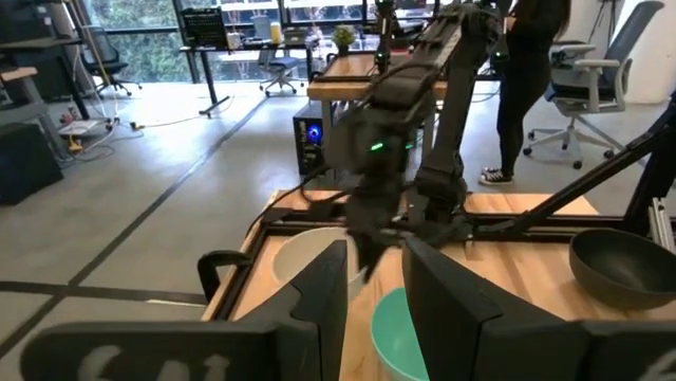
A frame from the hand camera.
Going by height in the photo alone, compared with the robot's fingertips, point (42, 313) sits lower.
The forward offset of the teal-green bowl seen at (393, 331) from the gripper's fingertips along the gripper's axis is 28.5 centimeters.
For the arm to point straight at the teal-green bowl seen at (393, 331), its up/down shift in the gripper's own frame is 28.7 centimeters down.
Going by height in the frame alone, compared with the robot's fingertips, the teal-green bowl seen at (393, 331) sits lower.
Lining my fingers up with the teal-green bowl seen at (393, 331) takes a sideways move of 6.1 centimeters right.
